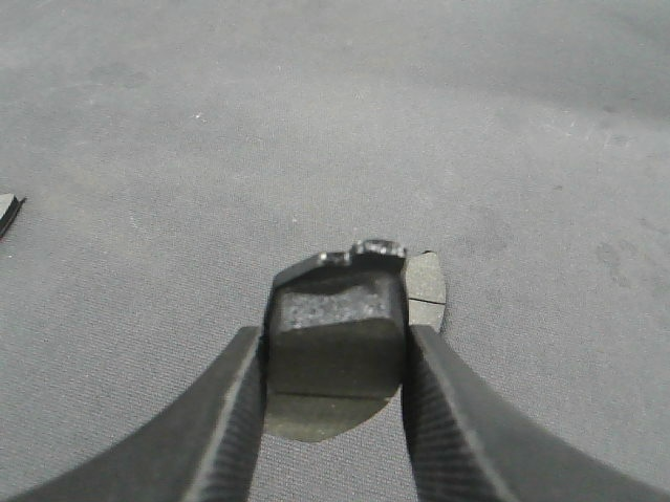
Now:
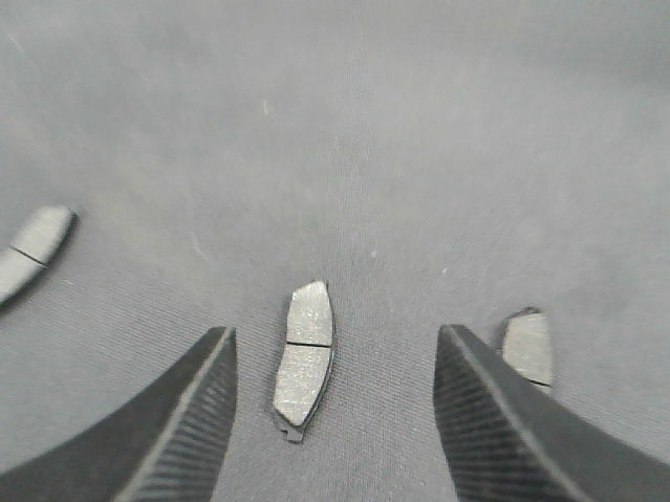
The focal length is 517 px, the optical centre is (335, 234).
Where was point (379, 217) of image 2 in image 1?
[298, 193]
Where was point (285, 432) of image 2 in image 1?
hidden
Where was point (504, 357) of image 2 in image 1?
[406, 286]
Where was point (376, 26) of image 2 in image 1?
[293, 58]
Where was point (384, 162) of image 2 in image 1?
[302, 154]
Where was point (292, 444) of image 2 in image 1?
hidden
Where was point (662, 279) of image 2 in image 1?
[532, 226]
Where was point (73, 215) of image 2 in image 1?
[18, 201]
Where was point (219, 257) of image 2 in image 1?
[154, 229]
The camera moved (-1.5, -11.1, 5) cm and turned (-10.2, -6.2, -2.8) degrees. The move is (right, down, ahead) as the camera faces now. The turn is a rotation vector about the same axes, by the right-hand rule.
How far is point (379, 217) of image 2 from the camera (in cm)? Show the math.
Match in image 1: (298, 193)
Lens distortion: small
Without the rotation = (298, 193) rotated by (10.2, 6.2, 2.8) degrees = (358, 98)
Disparity in y = 98 - 217 = -119 px
Pixels from centre = 98 - 234 = -136 px
Depth = (focal length · move down - pixels from centre · move ahead) / disparity = (517 · (-11.1) - (-136) · 5) / (-119) = (-5738.7 - (-680)) / (-119) = -5058.7 / (-119) = 42.5 cm
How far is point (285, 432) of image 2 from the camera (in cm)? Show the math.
Match in image 1: hidden, so can't triangulate
Depth ≈ 34.7 cm
